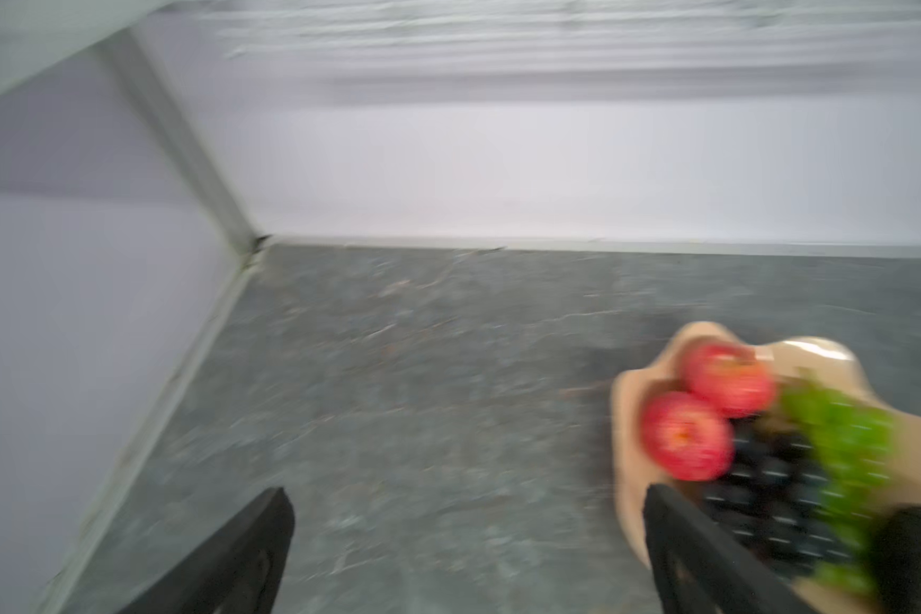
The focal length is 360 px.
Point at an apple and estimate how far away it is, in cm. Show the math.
Location: (687, 433)
Endpoints: (662, 466), (713, 407)
Apparent size = √((713 - 662)² + (466 - 407)²) = 78 px
Physical size ≈ 5.6 cm
Depth = focal length × physical size / apparent size = 360 × 5.6 / 78 = 25.8 cm
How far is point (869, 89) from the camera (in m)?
0.346
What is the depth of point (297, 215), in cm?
52.1
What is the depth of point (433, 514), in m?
0.306
